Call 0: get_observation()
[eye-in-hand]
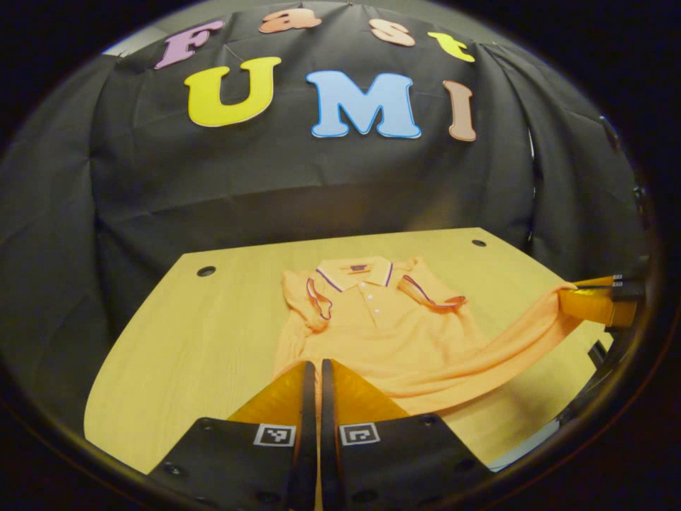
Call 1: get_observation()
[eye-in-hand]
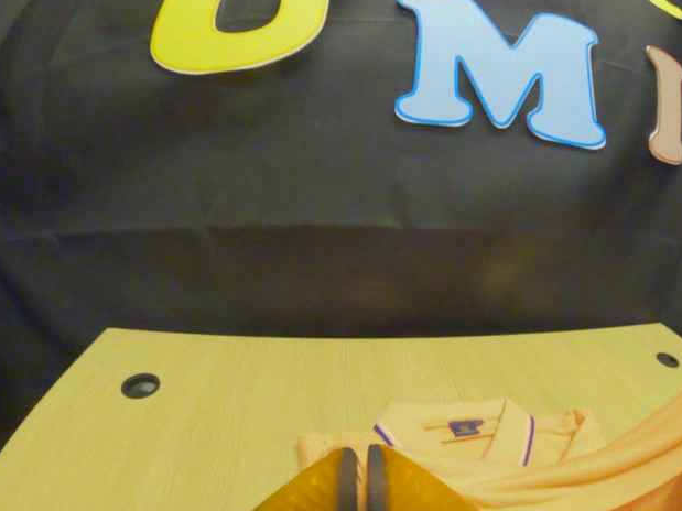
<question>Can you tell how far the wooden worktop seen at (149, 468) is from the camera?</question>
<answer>0.255 m.</answer>
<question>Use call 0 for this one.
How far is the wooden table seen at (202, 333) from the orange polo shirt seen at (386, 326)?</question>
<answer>0.342 m.</answer>
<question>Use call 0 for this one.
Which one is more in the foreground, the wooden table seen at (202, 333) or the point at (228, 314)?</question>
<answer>The wooden table seen at (202, 333).</answer>
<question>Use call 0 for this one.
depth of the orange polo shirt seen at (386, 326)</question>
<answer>0.373 m.</answer>
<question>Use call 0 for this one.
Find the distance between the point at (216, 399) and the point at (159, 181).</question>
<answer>0.831 m.</answer>
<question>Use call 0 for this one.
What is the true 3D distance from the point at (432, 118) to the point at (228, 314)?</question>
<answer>0.977 m.</answer>
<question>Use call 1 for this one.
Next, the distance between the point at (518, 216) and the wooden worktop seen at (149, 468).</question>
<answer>0.671 m.</answer>
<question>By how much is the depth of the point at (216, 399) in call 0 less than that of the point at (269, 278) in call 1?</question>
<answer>0.353 m.</answer>
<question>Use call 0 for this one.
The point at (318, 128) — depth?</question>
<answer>0.664 m.</answer>
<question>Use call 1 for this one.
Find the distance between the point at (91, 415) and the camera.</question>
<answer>0.312 m.</answer>
